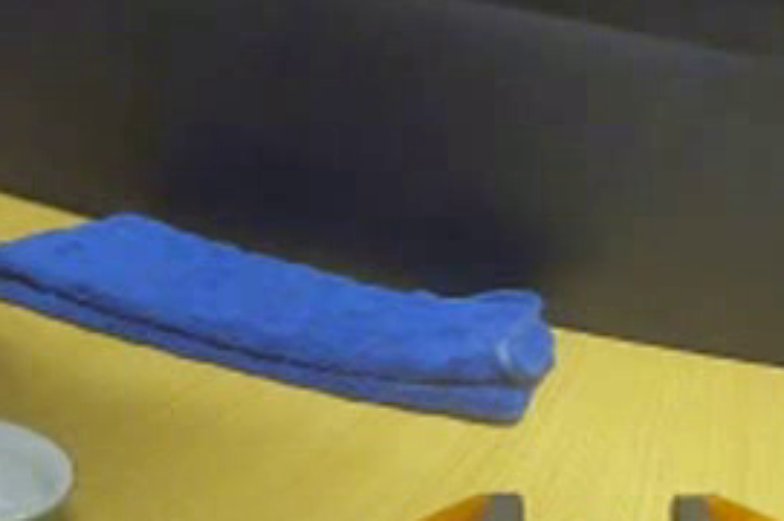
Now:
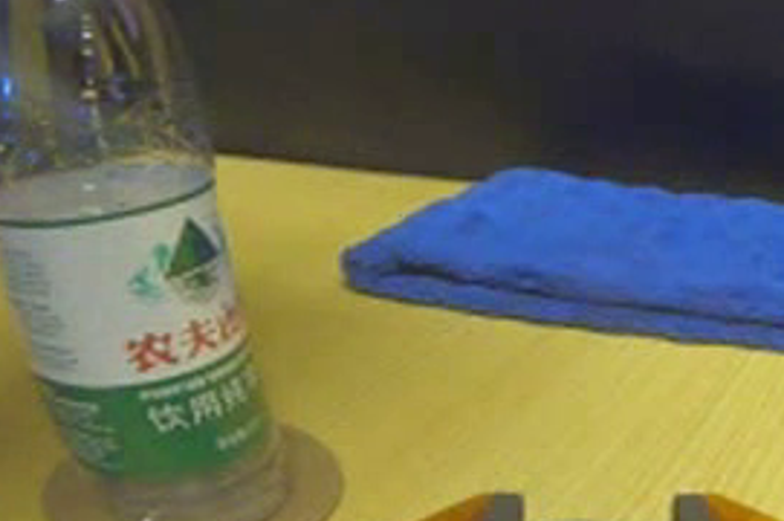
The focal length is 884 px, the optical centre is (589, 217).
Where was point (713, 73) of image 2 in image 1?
[274, 160]
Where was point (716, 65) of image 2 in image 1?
[277, 154]
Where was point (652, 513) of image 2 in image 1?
[86, 453]
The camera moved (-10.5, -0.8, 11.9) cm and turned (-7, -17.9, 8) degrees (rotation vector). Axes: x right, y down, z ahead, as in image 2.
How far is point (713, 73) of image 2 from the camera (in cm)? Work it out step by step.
In image 1: (274, 160)
Lens distortion: too large to triangulate
Depth ≈ 47.1 cm
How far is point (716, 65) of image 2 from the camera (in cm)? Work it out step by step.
In image 1: (277, 154)
Lens distortion: too large to triangulate
Depth ≈ 46.8 cm
